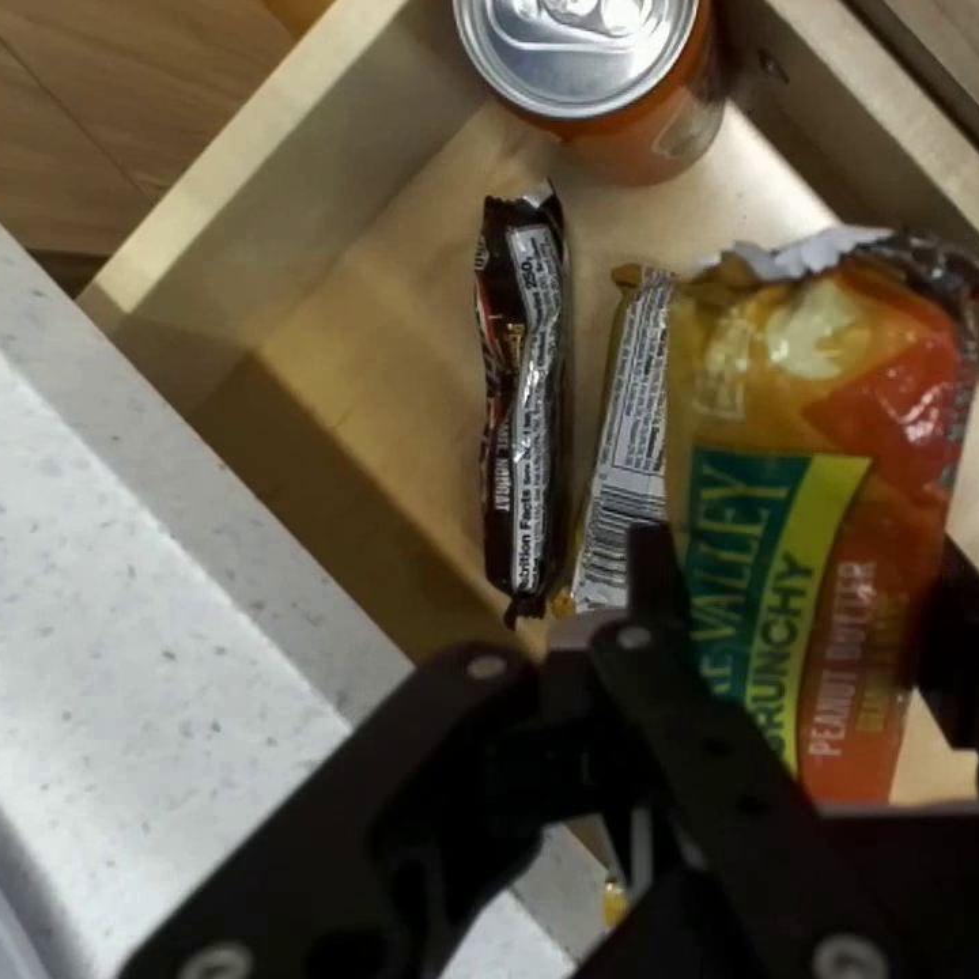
Suppose the orange-and-green granola bar located at (x=853, y=393) and the dark-wrapped bar located at (x=521, y=393) traded spots. Would the orange-and-green granola bar located at (x=853, y=393) then be nearer the camera than the dark-wrapped bar located at (x=521, y=393)?
1: no
2: yes
1
If a cover slid in from the right edge of the image, would the dark-wrapped bar located at (x=521, y=393) be hidden after or before the orange-and-green granola bar located at (x=853, y=393)?
1: after
2: before
1
If a robot asked for the item further right, in the camera's view, chose wrongly, which did it take, the orange-and-green granola bar located at (x=853, y=393) or the dark-wrapped bar located at (x=521, y=393)?
1: the dark-wrapped bar
2: the orange-and-green granola bar
1
